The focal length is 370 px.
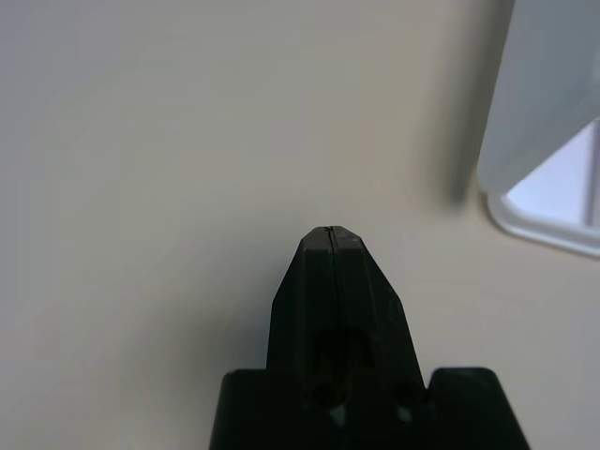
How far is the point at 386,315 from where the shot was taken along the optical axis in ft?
0.259

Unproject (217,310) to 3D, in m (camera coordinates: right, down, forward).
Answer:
(-0.039, 0.040, 0.173)

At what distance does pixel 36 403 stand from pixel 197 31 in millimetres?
235

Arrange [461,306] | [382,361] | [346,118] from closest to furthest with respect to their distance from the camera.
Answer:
[382,361] < [461,306] < [346,118]

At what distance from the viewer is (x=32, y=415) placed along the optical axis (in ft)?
0.529

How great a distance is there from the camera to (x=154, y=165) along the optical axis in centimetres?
21.0

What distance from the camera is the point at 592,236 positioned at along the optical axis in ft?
0.548

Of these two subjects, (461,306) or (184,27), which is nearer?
(461,306)

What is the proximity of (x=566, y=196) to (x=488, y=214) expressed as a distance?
0.120ft

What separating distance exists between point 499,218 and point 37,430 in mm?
228

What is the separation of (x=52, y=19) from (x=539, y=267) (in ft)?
1.161

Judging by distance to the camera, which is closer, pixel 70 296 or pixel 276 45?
pixel 70 296

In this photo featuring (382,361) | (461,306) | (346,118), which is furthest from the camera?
(346,118)

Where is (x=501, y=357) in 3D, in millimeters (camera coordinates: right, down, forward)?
(84, 55, 153)

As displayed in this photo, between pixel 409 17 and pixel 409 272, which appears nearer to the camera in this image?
pixel 409 272

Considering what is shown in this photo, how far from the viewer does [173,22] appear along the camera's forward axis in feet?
0.846

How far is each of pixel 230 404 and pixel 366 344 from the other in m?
0.028

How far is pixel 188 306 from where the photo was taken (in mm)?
175

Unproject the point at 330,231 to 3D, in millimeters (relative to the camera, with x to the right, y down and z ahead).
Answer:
(9, 1, 110)

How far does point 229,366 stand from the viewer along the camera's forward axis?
0.163m

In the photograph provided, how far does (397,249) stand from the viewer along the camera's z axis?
0.177 meters

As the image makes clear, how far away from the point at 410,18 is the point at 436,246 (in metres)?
0.159

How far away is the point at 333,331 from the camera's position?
74 millimetres
